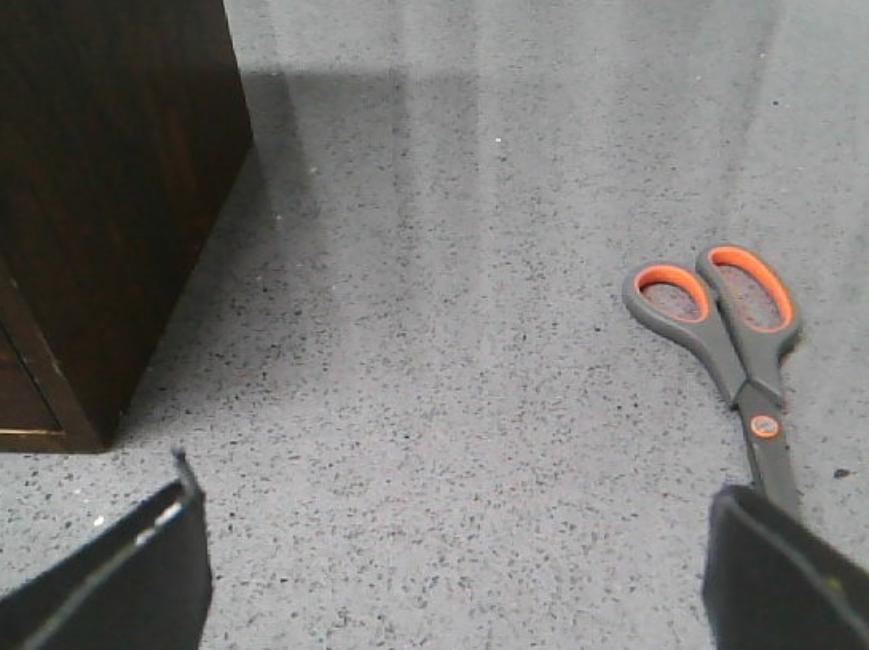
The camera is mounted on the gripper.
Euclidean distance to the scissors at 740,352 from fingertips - 26.6 cm
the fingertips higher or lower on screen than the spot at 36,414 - lower
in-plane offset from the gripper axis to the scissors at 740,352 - right: 12.6 cm, down: 6.5 cm
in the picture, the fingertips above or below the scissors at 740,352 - below
